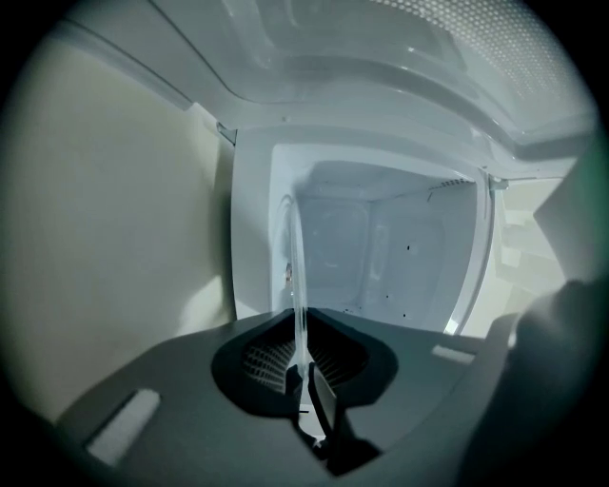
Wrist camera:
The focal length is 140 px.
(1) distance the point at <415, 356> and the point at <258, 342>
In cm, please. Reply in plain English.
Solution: A straight line from the point at <415, 356> to the point at <258, 342> would be 7.5 cm long.
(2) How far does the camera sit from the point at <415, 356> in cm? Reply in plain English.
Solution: The point at <415, 356> is at a depth of 4.1 cm.
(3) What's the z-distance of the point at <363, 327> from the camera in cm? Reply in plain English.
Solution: The z-distance from the camera to the point at <363, 327> is 6.7 cm.
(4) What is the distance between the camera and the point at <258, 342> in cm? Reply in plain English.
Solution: In camera coordinates, the point at <258, 342> has a depth of 6.5 cm.
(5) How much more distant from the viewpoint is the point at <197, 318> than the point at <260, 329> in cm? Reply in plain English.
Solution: Behind the point at <260, 329>, at a greater camera distance, sits the point at <197, 318>, by 2.5 cm.
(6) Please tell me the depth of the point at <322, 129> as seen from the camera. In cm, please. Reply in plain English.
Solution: The distance from the camera to the point at <322, 129> comes out to 8.9 cm.
